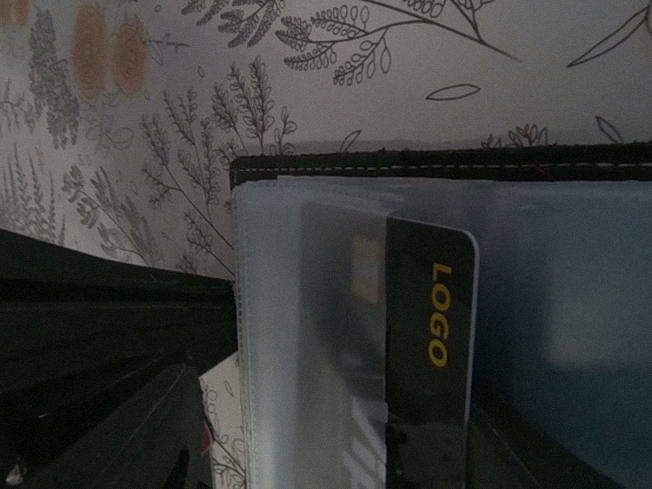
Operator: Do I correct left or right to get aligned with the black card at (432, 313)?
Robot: Pretty sure it's right.
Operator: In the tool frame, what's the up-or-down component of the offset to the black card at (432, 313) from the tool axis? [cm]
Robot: It's 2.3cm up.
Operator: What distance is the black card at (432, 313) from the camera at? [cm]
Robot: It's 7.9cm away.
